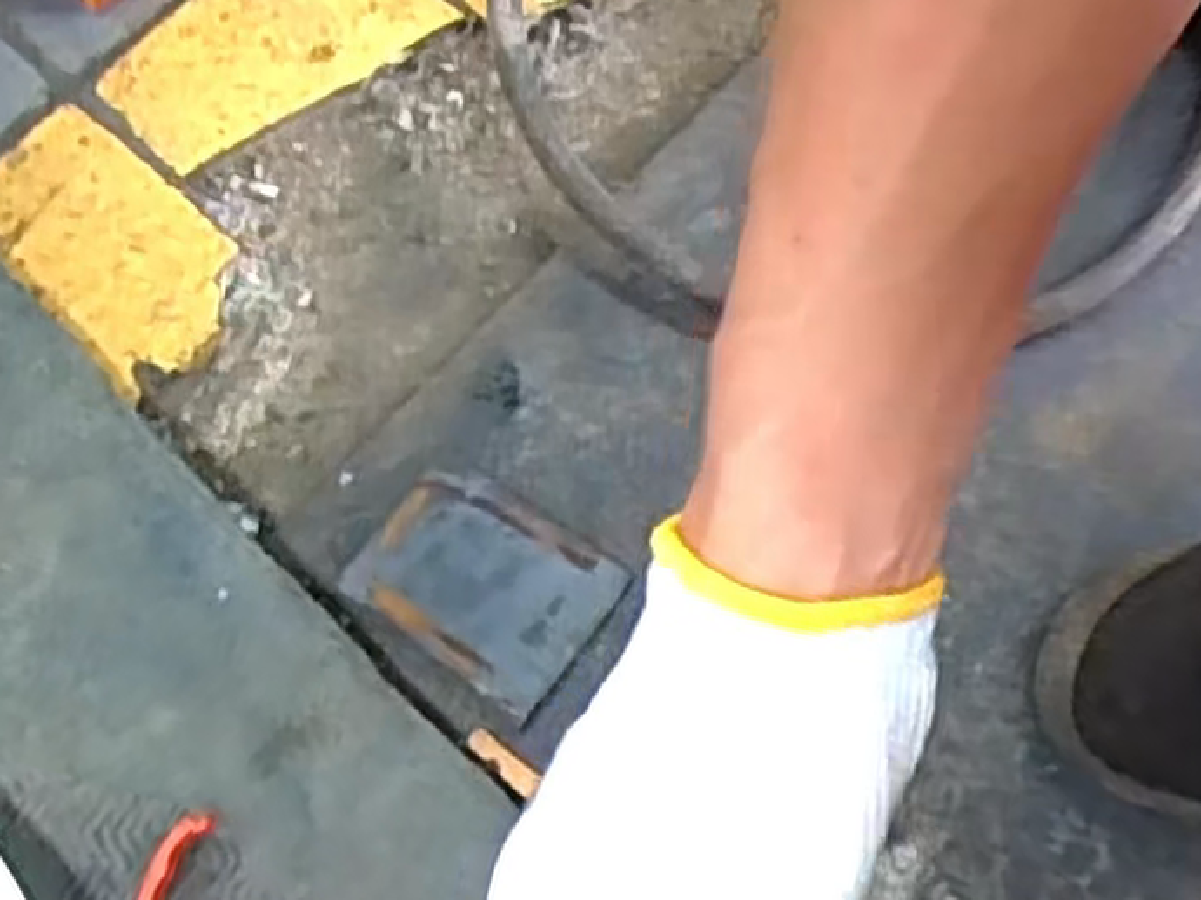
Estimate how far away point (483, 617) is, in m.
0.541
